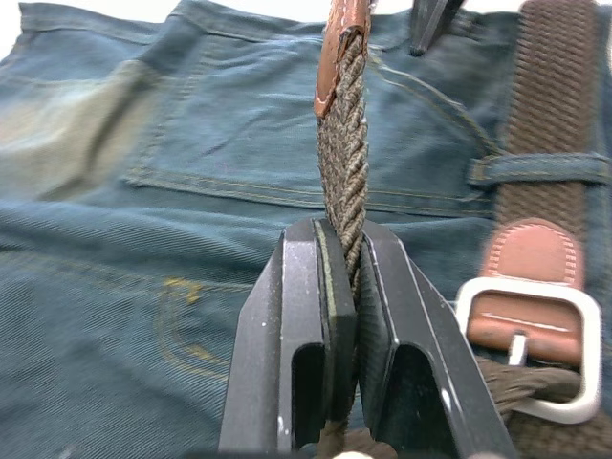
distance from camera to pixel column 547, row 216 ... 0.152 meters
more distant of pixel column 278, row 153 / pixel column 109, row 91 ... pixel column 109, row 91
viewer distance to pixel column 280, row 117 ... 0.251 meters
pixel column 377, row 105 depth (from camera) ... 0.234 meters
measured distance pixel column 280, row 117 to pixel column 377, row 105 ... 0.064 meters
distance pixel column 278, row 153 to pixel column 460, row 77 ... 0.121 meters
